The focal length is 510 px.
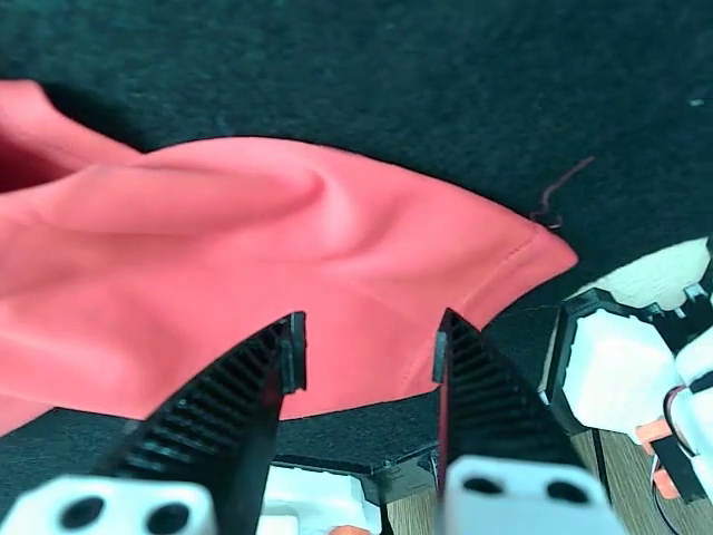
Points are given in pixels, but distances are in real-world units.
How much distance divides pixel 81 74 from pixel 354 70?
8.2 cm

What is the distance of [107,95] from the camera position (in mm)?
158

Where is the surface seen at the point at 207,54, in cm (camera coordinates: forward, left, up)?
(14.8, 4.0, 6.0)

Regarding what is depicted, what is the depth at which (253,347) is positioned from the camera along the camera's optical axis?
0.384 ft

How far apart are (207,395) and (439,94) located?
11.1cm

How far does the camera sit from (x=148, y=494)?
7.4 cm

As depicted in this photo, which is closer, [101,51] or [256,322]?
[101,51]

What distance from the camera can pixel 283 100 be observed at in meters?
0.159

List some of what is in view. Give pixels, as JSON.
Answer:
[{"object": "red cloth", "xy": [224, 256]}]

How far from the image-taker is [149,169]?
169 millimetres

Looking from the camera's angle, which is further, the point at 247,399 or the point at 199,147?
the point at 199,147

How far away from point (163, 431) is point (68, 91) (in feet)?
0.392

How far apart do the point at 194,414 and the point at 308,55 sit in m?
0.105

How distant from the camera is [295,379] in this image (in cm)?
12.5

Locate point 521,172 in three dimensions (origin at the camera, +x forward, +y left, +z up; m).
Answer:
(0.175, -0.061, 0.030)

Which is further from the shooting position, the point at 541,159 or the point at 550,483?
the point at 541,159

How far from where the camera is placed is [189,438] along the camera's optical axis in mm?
89

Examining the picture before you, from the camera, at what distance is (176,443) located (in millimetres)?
87
